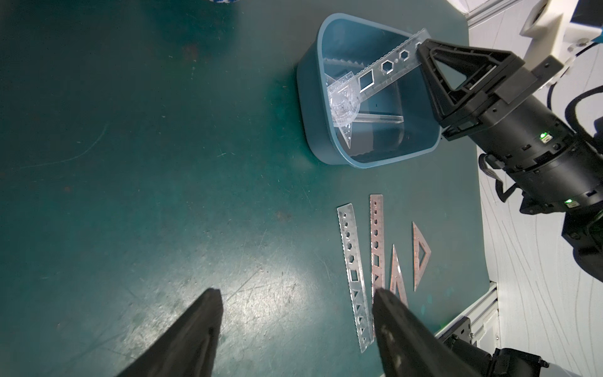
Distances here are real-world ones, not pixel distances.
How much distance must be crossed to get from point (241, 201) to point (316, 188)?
0.10 m

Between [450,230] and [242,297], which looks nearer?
[242,297]

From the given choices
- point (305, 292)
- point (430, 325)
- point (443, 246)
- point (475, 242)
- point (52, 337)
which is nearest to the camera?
point (52, 337)

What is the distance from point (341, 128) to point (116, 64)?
25.4 cm

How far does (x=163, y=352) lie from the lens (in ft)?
0.21

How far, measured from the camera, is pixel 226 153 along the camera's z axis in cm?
22.4

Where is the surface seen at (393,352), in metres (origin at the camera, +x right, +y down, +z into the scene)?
(0.034, 0.056, 0.075)

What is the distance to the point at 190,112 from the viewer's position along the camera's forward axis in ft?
0.68

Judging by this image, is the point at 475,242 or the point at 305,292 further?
the point at 475,242

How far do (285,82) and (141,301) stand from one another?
0.849 ft

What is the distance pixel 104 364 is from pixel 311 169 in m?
0.26

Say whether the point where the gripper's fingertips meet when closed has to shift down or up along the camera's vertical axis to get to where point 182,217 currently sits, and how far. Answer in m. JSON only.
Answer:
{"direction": "up", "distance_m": 0.020}

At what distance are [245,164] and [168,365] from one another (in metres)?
0.19

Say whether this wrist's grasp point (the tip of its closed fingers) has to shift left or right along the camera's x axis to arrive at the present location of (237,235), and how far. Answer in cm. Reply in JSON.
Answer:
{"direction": "left", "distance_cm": 6.6}

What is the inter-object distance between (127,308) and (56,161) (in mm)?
121

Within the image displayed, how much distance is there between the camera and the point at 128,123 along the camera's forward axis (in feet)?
0.60

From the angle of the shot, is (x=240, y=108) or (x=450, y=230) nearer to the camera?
(x=240, y=108)

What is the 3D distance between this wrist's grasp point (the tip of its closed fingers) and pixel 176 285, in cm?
15.5

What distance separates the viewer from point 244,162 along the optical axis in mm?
235

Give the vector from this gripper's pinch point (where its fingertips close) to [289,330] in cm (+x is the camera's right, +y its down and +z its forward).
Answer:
(-1.2, 11.5, 15.9)

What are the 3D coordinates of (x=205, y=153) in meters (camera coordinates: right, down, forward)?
(-0.094, -0.028, 0.214)

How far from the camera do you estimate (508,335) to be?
0.60 m

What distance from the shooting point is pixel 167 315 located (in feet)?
0.62

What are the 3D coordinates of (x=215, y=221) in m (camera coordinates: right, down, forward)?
(-0.085, 0.037, 0.215)

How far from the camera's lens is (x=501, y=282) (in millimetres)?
596

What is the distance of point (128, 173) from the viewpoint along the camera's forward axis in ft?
0.59

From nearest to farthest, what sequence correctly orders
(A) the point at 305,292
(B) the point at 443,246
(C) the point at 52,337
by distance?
1. (C) the point at 52,337
2. (A) the point at 305,292
3. (B) the point at 443,246
